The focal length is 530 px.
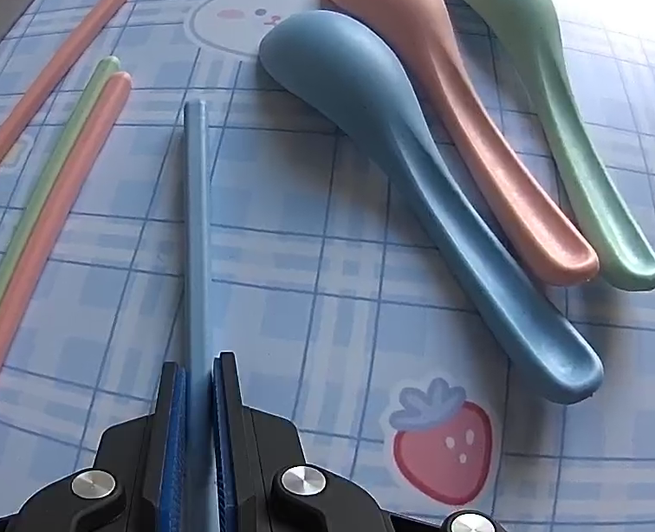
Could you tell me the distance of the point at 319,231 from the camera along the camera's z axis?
5.66 inches

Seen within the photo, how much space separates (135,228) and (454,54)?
0.111 metres

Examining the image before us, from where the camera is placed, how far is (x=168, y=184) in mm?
151

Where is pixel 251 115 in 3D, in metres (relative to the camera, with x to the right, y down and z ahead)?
(-0.022, -0.047, 0.161)

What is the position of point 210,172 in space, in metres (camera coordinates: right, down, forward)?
(-0.034, -0.027, 0.152)

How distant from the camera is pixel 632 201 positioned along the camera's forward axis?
14.5 centimetres

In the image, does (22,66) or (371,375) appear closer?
(371,375)

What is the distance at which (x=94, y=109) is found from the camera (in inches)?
6.24

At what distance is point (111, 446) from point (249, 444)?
25 mm

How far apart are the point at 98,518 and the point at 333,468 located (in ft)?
0.203

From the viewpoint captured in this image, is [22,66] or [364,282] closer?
[364,282]

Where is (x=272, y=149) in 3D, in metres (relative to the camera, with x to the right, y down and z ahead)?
(-0.016, -0.034, 0.155)

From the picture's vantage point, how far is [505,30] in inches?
6.27

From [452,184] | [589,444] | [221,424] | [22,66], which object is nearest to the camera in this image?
[221,424]

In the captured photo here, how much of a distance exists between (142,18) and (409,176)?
12.5 cm

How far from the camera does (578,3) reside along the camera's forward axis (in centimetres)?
18.2

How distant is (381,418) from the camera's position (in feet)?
0.405

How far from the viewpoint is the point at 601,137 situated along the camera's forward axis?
0.509ft

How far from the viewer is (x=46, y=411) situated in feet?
0.405

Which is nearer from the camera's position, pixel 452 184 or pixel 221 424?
pixel 221 424

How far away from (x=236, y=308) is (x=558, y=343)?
8.1 cm

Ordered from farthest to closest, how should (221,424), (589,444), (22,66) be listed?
(22,66) > (589,444) > (221,424)

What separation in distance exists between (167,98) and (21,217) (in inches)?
2.46
